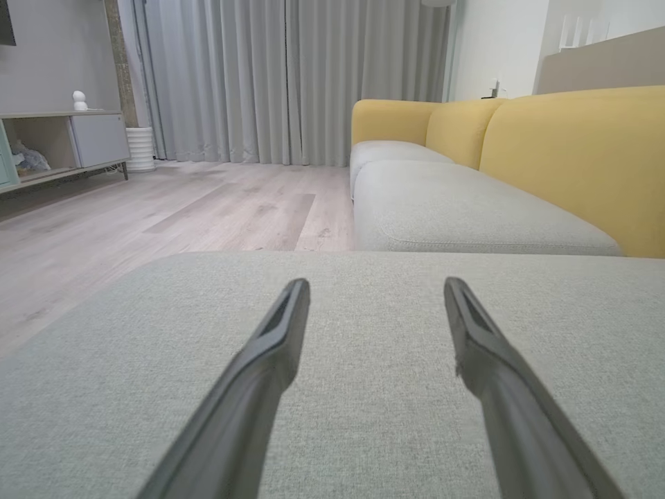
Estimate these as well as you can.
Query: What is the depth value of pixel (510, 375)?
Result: 0.2 feet
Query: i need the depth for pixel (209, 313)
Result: 1.1 feet
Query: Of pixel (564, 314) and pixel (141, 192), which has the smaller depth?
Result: Pixel (564, 314)
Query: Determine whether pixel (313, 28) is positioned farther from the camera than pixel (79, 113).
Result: Yes
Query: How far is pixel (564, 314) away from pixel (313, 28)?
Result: 12.5 feet
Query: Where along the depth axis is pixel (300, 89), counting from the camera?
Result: 11.7 feet
